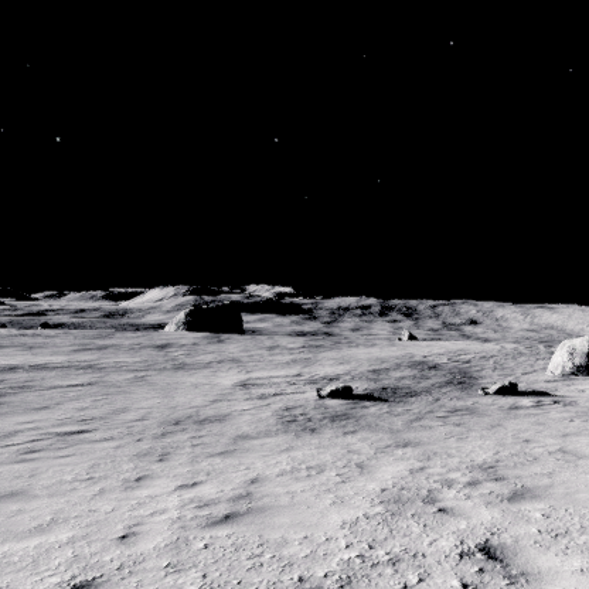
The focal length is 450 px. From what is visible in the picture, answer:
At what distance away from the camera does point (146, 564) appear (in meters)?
4.86

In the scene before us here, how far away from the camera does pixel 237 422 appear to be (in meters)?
14.0

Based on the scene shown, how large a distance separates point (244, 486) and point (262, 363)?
25.9 metres

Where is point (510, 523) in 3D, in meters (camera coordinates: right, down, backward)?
(2.51, 2.71, -5.86)

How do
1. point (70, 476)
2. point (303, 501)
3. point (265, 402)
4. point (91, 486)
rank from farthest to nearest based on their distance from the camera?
point (265, 402), point (70, 476), point (91, 486), point (303, 501)

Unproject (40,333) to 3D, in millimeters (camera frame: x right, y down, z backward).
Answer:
(-34610, 5513, -58244)

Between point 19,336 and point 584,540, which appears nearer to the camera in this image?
point 584,540

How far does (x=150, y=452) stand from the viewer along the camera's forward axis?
33.8 feet

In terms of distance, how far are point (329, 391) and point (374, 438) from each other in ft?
24.5

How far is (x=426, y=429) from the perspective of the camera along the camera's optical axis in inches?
514

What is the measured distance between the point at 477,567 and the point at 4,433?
478 inches

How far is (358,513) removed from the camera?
6.31 m

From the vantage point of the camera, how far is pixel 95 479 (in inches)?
323

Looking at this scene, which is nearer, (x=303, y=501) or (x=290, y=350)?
(x=303, y=501)

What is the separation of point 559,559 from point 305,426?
29.7 feet

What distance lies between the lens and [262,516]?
20.6 feet

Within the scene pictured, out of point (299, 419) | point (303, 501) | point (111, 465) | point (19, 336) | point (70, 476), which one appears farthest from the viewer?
point (19, 336)

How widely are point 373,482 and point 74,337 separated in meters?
54.5

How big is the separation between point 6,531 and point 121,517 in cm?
148

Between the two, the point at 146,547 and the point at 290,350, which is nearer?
the point at 146,547

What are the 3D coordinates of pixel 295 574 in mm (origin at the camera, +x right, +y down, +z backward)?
(-27, 2742, -4614)

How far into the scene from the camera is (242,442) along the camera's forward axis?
11.4m

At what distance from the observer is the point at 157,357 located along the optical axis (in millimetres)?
36218
